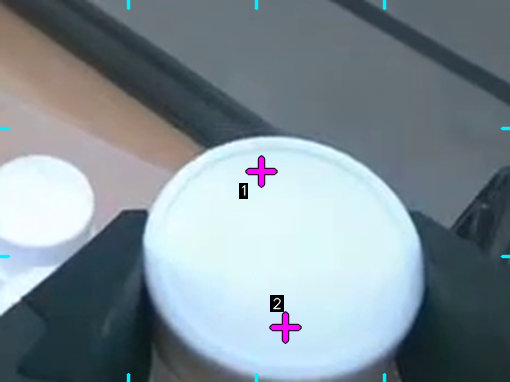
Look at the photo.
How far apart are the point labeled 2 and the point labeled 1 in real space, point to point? ~2.3cm
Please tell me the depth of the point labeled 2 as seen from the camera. ~8.9cm
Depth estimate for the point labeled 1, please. ~10.2cm
